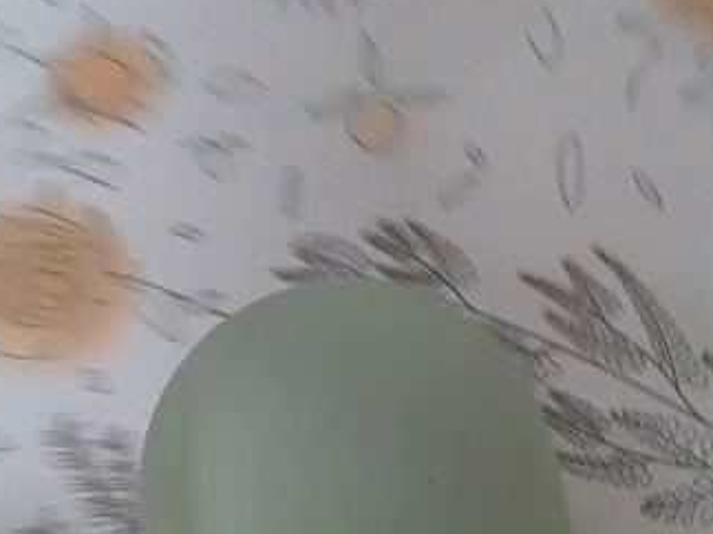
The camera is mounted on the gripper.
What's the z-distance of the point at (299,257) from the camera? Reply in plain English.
The point at (299,257) sits 15.0 centimeters from the camera.
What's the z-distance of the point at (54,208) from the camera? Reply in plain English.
The point at (54,208) sits 15.3 centimeters from the camera.
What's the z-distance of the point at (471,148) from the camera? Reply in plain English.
The point at (471,148) sits 15.2 centimeters from the camera.
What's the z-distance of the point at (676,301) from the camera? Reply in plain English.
The point at (676,301) sits 14.6 centimeters from the camera.
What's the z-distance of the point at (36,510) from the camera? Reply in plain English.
The point at (36,510) sits 14.3 centimeters from the camera.
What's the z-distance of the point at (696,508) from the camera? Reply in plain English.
The point at (696,508) sits 13.9 centimeters from the camera.
